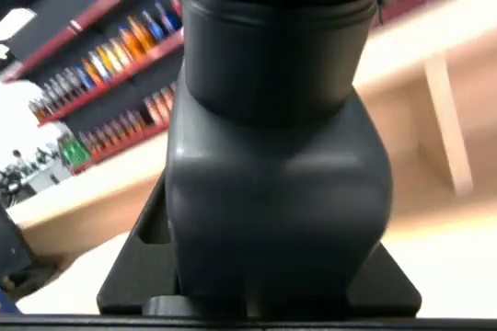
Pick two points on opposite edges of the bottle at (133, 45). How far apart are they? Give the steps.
Actual size ≈ 17.3 cm
Edge pixels: (123, 29), (140, 57)
Size in pixels = √((140 − 123)² + (57 − 29)²) = 33 px
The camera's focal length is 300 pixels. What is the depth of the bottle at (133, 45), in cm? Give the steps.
Distance = focal length × actual size / size in pixels = 300 × 17.3 / 33 = 157.3 cm
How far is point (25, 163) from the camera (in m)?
3.77
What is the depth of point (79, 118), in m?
2.08
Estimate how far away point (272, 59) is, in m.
0.05
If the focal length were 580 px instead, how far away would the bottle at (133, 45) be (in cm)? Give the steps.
Distance = focal length × actual size / size in pixels = 580 × 17.3 / 33 = 304.1 cm
